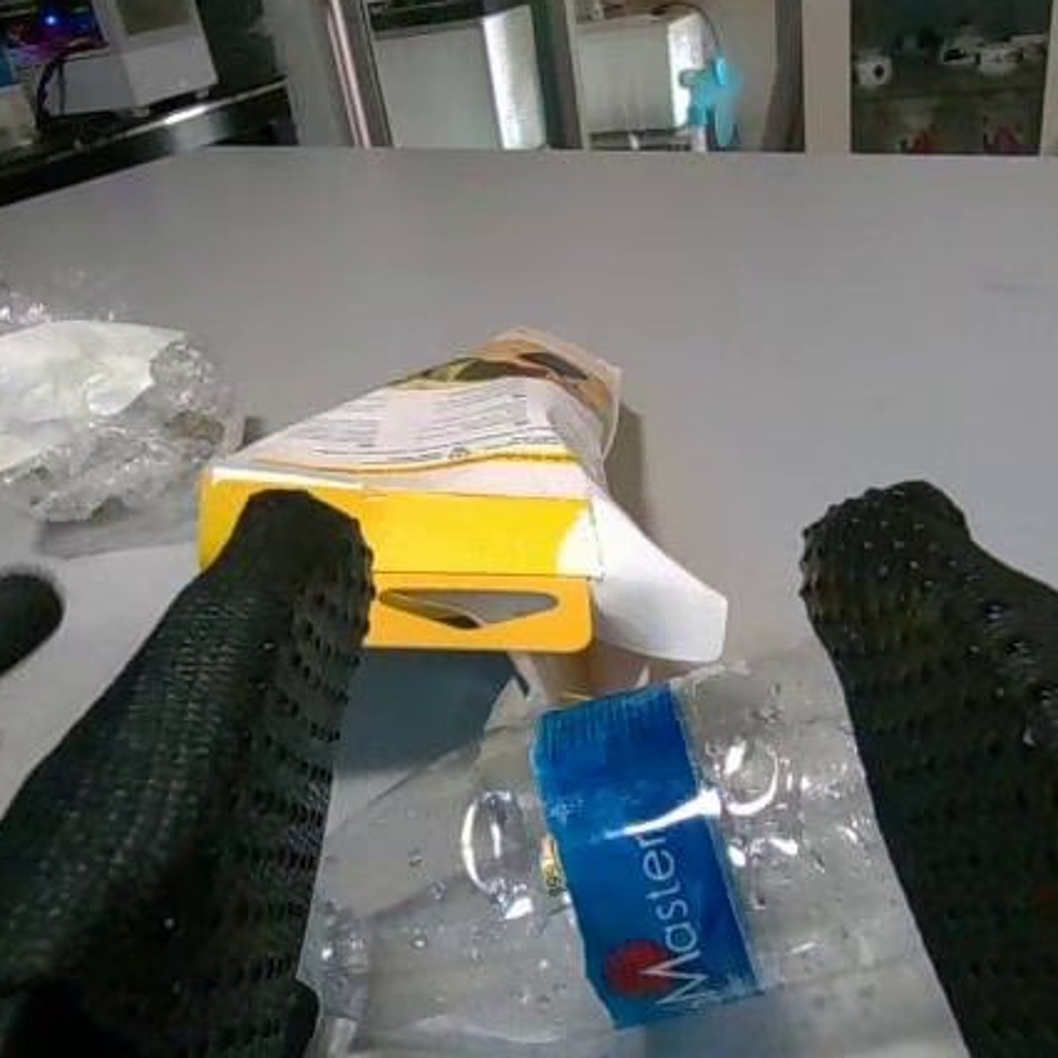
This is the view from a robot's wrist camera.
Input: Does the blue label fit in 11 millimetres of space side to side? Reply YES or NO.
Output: NO
